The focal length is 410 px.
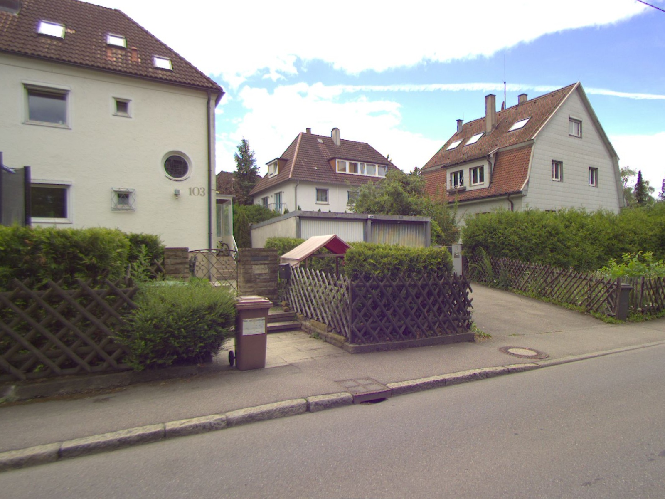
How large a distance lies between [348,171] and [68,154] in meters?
24.7

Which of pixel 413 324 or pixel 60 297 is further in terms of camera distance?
pixel 413 324

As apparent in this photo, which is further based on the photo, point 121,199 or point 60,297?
point 121,199

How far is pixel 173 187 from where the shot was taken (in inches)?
572

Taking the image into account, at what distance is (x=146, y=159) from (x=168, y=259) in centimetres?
788

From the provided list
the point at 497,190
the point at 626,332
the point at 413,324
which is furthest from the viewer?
the point at 497,190

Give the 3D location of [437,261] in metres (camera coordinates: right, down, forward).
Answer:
(1.96, 0.21, 7.49)

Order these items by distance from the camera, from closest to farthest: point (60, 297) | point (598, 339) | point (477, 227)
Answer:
point (60, 297), point (598, 339), point (477, 227)

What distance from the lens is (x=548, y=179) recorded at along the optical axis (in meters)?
24.2

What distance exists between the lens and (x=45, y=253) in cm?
482

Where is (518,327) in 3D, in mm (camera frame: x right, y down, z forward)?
(3990, 1608, 8546)

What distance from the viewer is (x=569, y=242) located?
14.9m

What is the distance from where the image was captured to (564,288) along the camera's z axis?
1112cm

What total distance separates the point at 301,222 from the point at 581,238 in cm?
1107

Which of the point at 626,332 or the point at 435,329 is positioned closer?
the point at 435,329

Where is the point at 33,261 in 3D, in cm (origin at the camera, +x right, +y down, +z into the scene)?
(-334, 13, 479)

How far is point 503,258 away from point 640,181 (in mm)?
68471

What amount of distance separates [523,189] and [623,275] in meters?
13.1

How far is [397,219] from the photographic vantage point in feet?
57.1

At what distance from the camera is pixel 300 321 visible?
7.96m

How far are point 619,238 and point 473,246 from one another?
267 inches

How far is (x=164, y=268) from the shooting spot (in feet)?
25.3

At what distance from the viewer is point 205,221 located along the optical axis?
15144mm
